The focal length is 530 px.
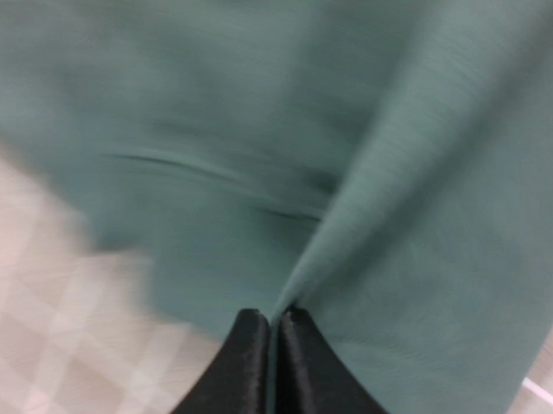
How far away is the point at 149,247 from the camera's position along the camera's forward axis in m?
0.20

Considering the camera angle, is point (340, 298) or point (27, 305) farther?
point (27, 305)

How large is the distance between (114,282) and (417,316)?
0.11 meters

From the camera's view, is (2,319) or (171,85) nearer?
(171,85)

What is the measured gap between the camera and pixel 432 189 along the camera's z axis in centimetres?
16.8

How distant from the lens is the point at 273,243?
0.614 feet

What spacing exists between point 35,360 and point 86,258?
0.06m

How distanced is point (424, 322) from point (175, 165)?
0.10 metres

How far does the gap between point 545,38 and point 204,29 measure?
102 millimetres

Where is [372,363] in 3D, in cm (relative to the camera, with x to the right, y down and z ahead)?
(3.2, 5.3, 18.2)

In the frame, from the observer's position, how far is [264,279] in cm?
18.9

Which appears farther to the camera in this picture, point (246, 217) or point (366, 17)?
point (246, 217)

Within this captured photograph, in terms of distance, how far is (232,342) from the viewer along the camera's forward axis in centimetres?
9.8

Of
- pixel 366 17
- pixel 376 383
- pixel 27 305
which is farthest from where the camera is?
pixel 27 305

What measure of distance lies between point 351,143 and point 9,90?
0.426ft

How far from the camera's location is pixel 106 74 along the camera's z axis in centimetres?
19.1

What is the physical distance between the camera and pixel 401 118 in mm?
165

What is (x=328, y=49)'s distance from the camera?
0.17m

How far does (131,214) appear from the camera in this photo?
199 millimetres

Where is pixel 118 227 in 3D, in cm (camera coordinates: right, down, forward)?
(-6.0, 0.8, 20.1)

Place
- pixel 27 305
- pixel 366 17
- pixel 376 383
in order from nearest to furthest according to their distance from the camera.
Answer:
pixel 366 17 → pixel 376 383 → pixel 27 305

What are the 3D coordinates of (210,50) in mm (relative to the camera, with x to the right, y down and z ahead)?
(-22, -52, 179)

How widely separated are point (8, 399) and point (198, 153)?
0.15m
